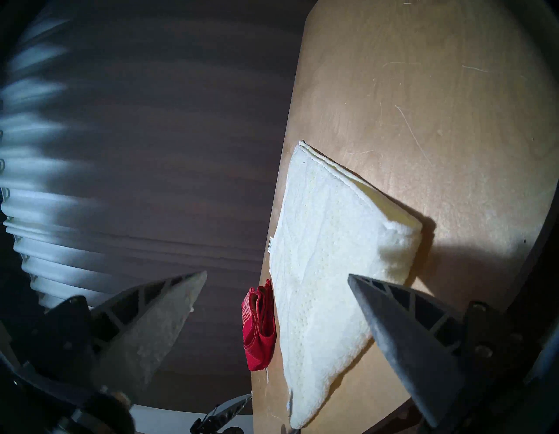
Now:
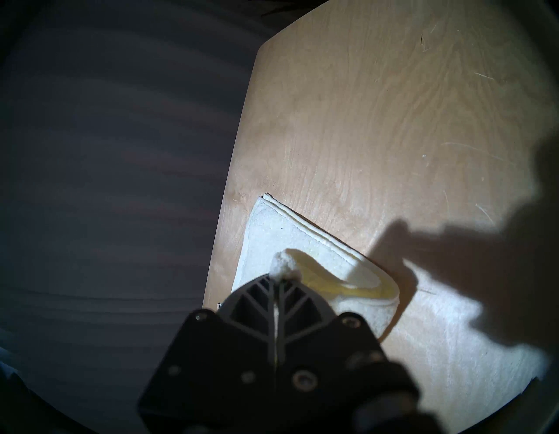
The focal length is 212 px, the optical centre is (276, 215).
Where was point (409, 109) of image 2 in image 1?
[370, 46]
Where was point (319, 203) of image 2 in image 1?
[324, 136]
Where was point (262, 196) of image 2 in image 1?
[298, 142]
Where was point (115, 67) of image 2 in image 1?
[196, 50]
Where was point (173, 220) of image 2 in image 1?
[252, 181]
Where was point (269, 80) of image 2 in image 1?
[310, 44]
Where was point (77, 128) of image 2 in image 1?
[172, 105]
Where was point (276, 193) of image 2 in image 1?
[306, 136]
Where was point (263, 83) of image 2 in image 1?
[307, 47]
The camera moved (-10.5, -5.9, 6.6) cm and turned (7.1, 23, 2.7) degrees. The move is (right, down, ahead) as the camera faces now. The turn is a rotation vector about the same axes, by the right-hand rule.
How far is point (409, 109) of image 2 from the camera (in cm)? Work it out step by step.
Same point in image 1: (370, 46)
Lens distortion: too large to triangulate
Depth ≈ 15.7 cm
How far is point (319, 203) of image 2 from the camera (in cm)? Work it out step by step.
Same point in image 1: (324, 136)
Lens distortion: small
Without the rotation = (324, 136) rotated by (-7.1, -23, -2.7) degrees = (234, 165)
Parallax in x = 234 - 319 = -85 px
Pixels from centre = 234 - 276 = -42 px
Depth = (focal length × move right - pixels from centre × move ahead) / parallax = (212 × (-10.5) - (-42) × 6.6) / (-85) = (-2226 - (-277.2)) / (-85) = -1948.8 / (-85) = 22.9 cm
